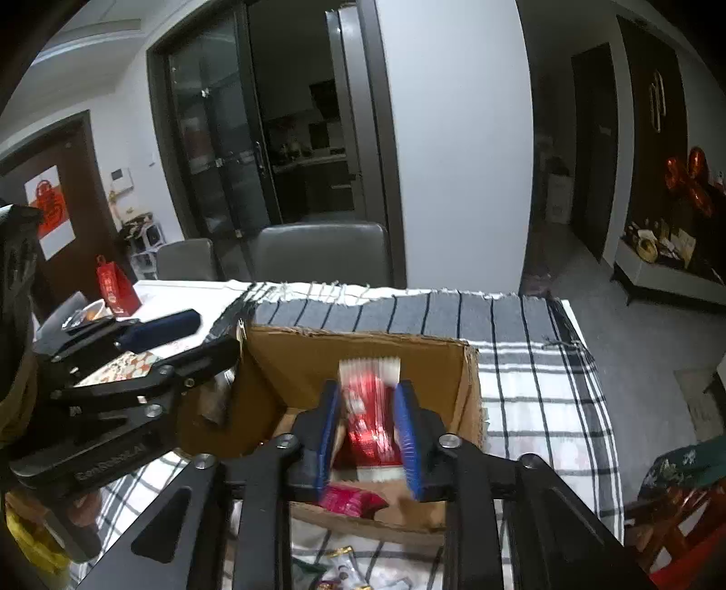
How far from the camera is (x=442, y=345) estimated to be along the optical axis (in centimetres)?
22.0

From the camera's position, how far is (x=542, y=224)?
260.2cm

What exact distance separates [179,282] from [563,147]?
3.631 metres

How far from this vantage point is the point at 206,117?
3.936ft

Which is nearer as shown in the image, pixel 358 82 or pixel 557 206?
pixel 358 82

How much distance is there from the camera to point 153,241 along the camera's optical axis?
1.665m

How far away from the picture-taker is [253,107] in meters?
1.118

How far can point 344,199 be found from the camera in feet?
10.550

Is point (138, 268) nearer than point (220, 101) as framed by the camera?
No

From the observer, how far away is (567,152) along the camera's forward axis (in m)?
2.149

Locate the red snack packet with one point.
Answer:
[369,418]

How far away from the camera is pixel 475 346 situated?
1.358 ft

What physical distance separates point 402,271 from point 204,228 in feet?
4.859

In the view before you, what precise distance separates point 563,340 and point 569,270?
2003mm

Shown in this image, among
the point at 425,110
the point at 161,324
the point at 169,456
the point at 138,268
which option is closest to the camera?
the point at 161,324

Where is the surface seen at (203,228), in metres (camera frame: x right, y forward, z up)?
(-1.211, 1.749, 0.626)

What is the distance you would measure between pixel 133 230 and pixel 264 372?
212.6cm

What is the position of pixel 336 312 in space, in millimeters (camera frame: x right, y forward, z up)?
(-60, 533, 1)

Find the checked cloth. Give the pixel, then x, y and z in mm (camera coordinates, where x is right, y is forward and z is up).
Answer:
[536,377], at (244, 344, -93)
